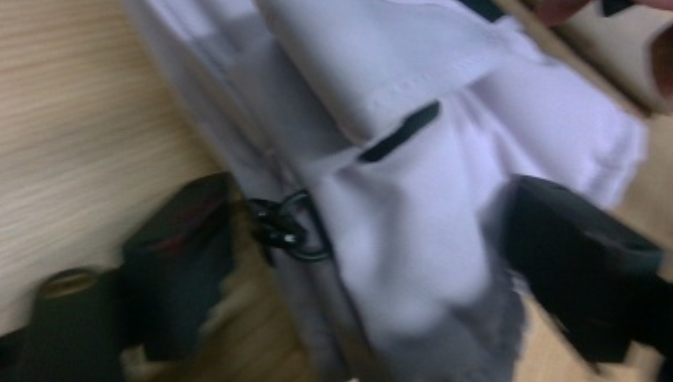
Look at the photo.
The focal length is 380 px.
<question>How far off is the point at column 495, row 275 from whoever took this picture? Reply in plain English.</question>
<answer>Its depth is about 8.6 cm.</answer>
<question>From this vantage point, how far off is the point at column 587, row 294? Reply in plain English.</question>
<answer>It's roughly 7.2 cm from the lens.</answer>
<question>What depth does the camera see the point at column 137, row 315 at? Reply in plain English.</question>
<answer>The depth is 6.4 cm.</answer>
<question>The point at column 273, row 358 — depth? Reply in plain English.</question>
<answer>The camera is 9.7 cm from the point at column 273, row 358.</answer>
<question>Give the depth of the point at column 542, row 318 relative to the camera. Reply in plain English.</question>
<answer>Roughly 13.6 cm.</answer>
<question>From this vantage point, how far off is the point at column 127, row 131? Reply in plain English.</question>
<answer>10.2 cm or so.</answer>
<question>camera to the point at column 467, row 270 distance pls
Reply in plain English.</question>
<answer>7.9 cm or so.</answer>
<question>Straight-line distance, the point at column 587, row 294 to the point at column 127, row 131? Reply in plain English.</question>
<answer>I'd say 11.5 cm.</answer>
